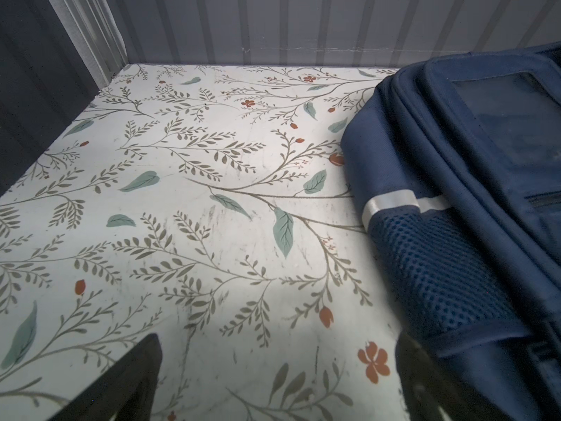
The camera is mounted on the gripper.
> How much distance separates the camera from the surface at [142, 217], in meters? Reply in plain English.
The depth of the surface at [142, 217] is 0.181 meters.
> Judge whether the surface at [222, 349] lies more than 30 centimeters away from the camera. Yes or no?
no
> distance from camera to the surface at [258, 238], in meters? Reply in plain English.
In this image, the depth of the surface at [258, 238] is roughly 0.171 meters.
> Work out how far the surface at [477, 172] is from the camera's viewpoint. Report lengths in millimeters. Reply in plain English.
The surface at [477, 172] has a depth from the camera of 147 millimeters.
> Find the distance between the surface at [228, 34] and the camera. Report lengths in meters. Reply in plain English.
The distance between the lens and the surface at [228, 34] is 0.347 meters.
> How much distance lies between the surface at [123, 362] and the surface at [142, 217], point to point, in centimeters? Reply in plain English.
The surface at [123, 362] and the surface at [142, 217] are 12.6 centimeters apart.
